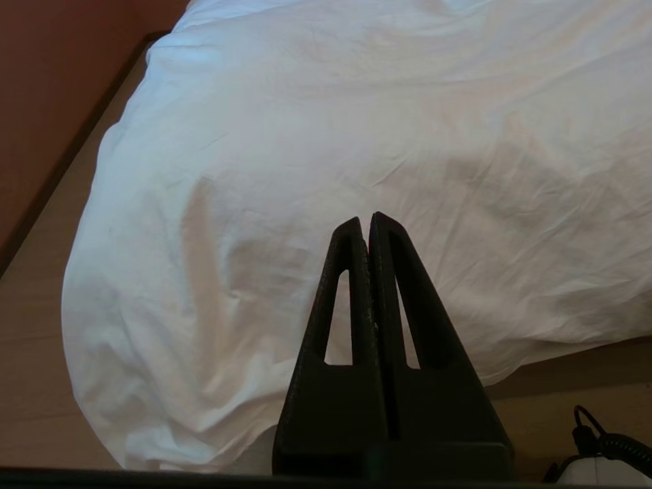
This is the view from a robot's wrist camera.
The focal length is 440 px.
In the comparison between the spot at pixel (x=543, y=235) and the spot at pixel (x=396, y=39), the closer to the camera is the spot at pixel (x=543, y=235).
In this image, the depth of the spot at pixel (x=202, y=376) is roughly 39.5 cm.
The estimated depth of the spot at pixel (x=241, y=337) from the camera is 40.9 cm.
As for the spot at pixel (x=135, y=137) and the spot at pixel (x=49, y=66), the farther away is the spot at pixel (x=49, y=66).
